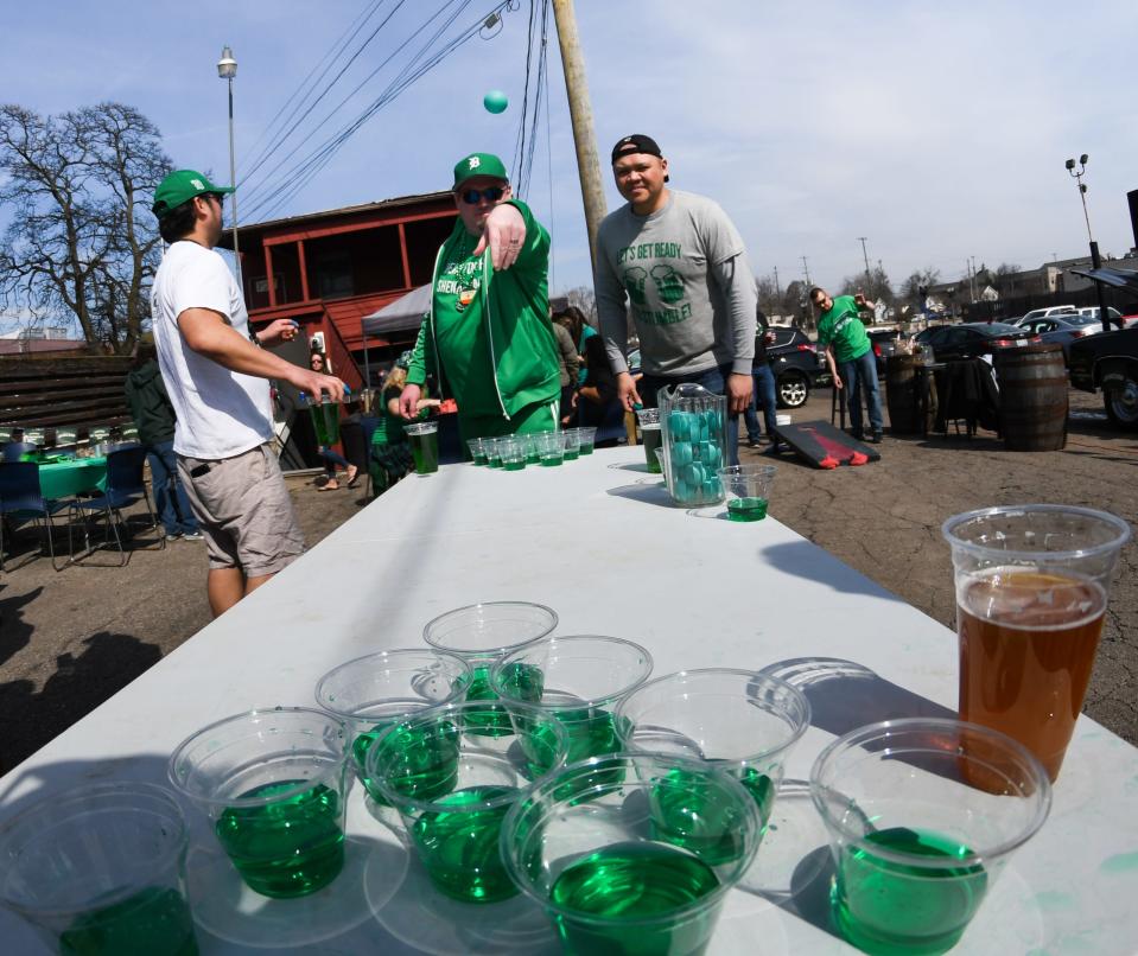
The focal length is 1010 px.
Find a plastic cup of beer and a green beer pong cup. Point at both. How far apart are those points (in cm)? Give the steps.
Plastic cup of beer: at (1031, 616), depth: about 49.4 cm
Green beer pong cup: at (462, 790), depth: about 51.0 cm
Difference in the image plane: about 29.4 cm
Depth difference = 51.0 - 49.4 = 1.6 cm
Straight-line distance = sqrt(difference in the image plane^2 + depth difference^2) = sqrt(29.4^2 + 1.6^2) = 29.4 cm
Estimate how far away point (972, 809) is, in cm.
48.8
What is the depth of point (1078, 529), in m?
0.516
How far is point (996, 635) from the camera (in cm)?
49.6
